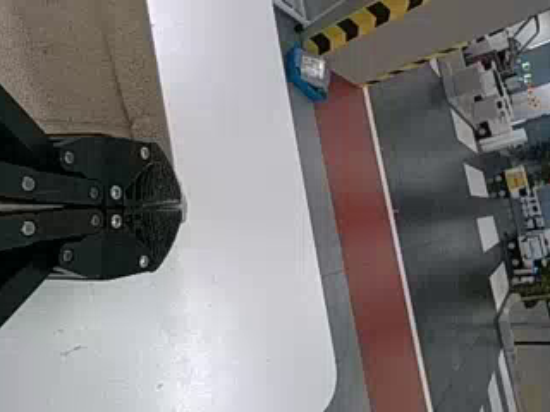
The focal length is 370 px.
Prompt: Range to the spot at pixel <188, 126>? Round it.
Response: ~1 foot

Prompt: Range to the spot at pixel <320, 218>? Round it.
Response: ~7 feet

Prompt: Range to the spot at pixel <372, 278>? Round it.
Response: ~8 feet

